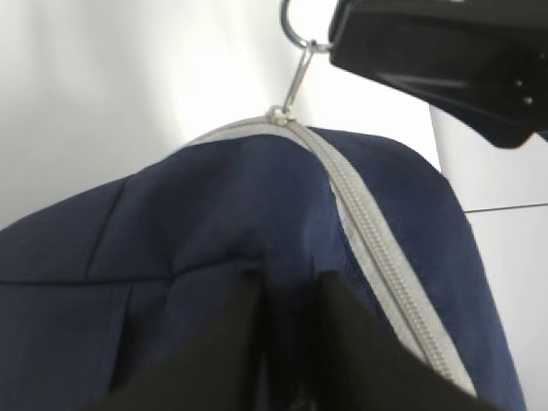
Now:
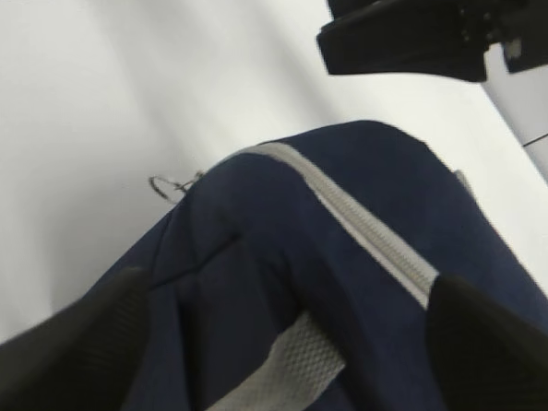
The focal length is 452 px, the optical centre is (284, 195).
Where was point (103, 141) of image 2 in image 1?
[47, 17]
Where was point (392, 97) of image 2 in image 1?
[362, 112]
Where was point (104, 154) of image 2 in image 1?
[43, 32]
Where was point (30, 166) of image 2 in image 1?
out of view
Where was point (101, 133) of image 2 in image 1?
[49, 6]
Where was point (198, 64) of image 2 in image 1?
out of view
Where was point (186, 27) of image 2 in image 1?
out of view
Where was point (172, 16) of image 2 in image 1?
out of view
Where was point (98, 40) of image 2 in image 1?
out of view
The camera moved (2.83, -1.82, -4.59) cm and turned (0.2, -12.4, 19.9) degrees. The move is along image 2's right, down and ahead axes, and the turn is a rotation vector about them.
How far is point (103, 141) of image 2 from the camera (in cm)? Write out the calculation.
Same point in image 1: (47, 17)
Lens distortion: small
Without the rotation = (47, 17) rotated by (-0.2, 12.4, -19.9) degrees = (119, 102)
Parallax in y = 102 - 141 = -39 px
Pixels from centre = 102 - 195 = -93 px
Depth = (focal length * move down - pixels from centre * move ahead) / parallax = (452 * (-1.82) - (-93) * (-4.59)) / (-39) = (-822.64 - 426.87) / (-39) = -1249.51 / (-39) = 32.0 cm
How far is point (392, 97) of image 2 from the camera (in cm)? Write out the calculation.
Same point in image 1: (362, 112)
Lens distortion: small
Without the rotation = (362, 112) rotated by (-0.2, 12.4, -19.9) degrees = (431, 69)
Parallax in x = 431 - 392 = 39 px
Pixels from centre = 431 - 284 = 147 px
Depth = (focal length * move right - pixels from centre * move ahead) / parallax = (452 * 2.83 - 147 * (-4.59)) / 39 = (1279.16 - (-674.73)) / 39 = 1953.89 / 39 = 50.1 cm
